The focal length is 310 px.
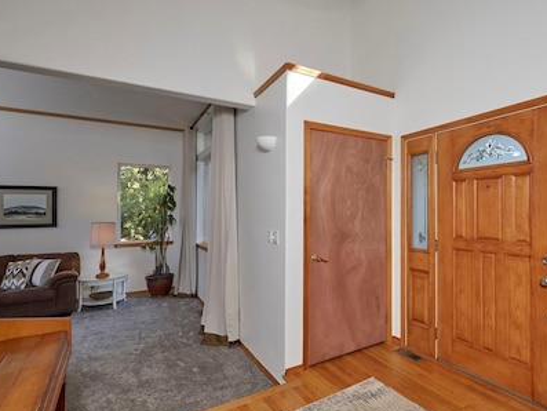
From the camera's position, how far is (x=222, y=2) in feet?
9.95

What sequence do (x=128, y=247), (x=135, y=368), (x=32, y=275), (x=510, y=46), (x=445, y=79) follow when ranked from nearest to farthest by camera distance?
(x=510, y=46) → (x=445, y=79) → (x=135, y=368) → (x=32, y=275) → (x=128, y=247)

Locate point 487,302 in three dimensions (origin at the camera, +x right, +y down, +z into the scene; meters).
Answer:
(1.58, 0.71, 2.11)

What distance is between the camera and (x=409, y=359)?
251cm

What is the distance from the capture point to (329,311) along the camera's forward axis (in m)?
2.62

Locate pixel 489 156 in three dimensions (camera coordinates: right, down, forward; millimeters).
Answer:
(1588, -358, 2089)

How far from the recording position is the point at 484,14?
2.13m

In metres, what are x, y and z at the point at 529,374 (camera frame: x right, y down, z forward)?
(1.68, 1.10, 1.84)

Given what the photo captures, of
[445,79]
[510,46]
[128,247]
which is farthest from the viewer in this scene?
[128,247]

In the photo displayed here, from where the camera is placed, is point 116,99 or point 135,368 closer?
point 135,368

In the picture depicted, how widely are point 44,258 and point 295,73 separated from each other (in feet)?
14.6

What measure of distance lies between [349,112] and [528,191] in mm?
1489

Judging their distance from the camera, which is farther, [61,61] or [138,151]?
[138,151]

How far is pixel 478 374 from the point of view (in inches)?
84.0

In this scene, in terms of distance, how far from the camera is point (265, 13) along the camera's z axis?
10.5ft

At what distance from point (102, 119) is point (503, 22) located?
18.1 ft

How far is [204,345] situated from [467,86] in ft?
11.3

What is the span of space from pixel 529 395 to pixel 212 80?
11.2 feet

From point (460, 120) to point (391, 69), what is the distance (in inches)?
39.7

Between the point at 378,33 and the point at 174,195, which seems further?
the point at 174,195

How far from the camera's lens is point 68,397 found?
263 centimetres

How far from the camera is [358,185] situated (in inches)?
107

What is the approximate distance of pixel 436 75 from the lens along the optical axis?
2486 mm
